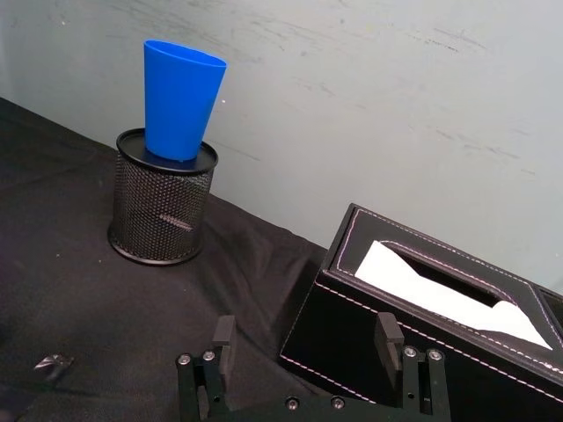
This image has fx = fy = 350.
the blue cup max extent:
95 millimetres
